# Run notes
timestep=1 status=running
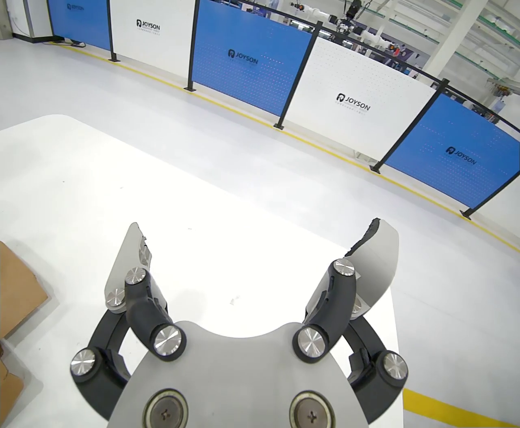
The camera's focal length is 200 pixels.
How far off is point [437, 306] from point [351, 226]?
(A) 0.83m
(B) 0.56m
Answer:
(A)
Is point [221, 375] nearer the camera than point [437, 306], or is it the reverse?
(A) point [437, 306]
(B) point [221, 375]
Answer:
(B)
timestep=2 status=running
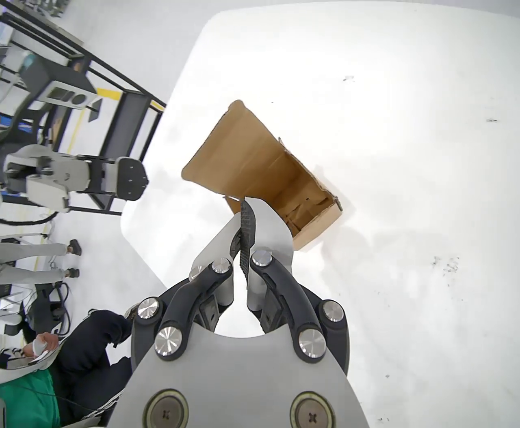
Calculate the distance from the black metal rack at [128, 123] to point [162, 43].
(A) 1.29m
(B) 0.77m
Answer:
(A)
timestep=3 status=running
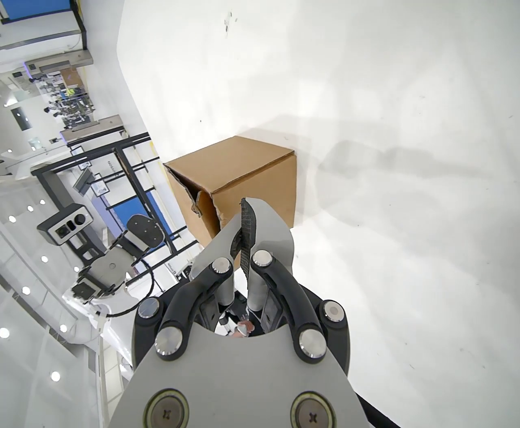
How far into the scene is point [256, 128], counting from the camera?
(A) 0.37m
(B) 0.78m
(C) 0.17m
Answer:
(C)
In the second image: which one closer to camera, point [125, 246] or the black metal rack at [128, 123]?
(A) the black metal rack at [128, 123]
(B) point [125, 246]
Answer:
(A)
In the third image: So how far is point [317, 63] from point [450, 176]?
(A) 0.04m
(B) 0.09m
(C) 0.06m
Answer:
(B)
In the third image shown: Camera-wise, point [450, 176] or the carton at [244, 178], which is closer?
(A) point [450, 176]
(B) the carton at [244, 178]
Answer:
(A)
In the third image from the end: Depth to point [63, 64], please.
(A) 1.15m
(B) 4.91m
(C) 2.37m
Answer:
(C)
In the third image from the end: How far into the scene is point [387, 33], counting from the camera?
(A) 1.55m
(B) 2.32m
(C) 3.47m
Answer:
(C)
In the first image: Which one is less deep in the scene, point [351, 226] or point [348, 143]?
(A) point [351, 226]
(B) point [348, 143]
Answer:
(A)
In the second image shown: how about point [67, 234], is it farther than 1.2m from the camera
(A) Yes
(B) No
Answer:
(A)
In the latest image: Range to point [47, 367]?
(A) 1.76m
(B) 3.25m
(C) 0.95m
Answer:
(B)
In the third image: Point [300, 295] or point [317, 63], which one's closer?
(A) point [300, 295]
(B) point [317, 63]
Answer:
(A)
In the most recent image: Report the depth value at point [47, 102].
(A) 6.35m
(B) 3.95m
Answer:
(B)
